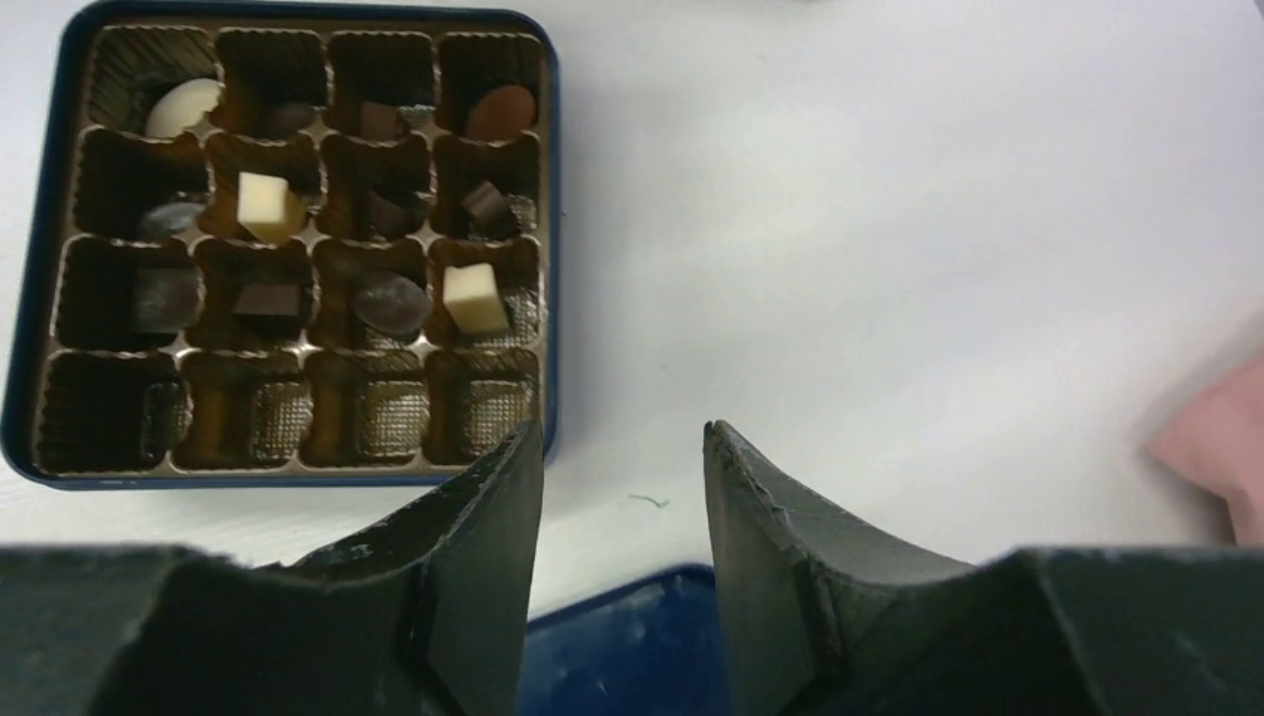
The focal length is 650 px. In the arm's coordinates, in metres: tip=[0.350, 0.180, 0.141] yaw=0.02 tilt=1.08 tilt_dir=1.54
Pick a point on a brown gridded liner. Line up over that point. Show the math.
Brown gridded liner: pixel (322, 399)
Where the gripper would land: (597, 457)
Error right in the image ~ -0.108 m
Error up in the image ~ 0.020 m
Image right, in the arm's axes = (cos(yaw), sin(yaw)) = (cos(0.02), sin(0.02)) = (1.000, 0.020)
Image up, in the arm's axes = (-sin(yaw), cos(yaw)) = (-0.020, 1.000)
Move = error right * image right + error up * image up = -0.108 * (1.000, 0.020) + 0.020 * (-0.020, 1.000) = (-0.108, 0.018) m
Goal = tip + move = (0.350, 0.180) + (-0.108, 0.018) = (0.242, 0.198) m
Length of the move = sqrt((-0.108)**2 + 0.018**2) = 0.109 m
Lined up before moving (within 0.02 m)? 0.109 >= 0.02, so no
